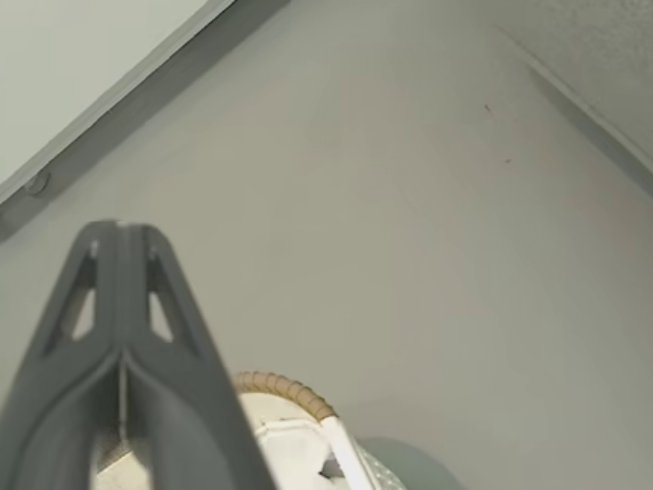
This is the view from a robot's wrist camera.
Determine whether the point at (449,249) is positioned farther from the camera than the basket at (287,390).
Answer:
Yes
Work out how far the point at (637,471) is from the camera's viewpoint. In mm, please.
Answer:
475 millimetres
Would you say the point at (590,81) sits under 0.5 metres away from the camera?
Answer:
Yes
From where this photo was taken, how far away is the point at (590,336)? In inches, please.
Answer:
20.3 inches
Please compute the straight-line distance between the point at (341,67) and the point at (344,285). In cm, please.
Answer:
21.8 centimetres
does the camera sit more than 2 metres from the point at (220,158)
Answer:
No
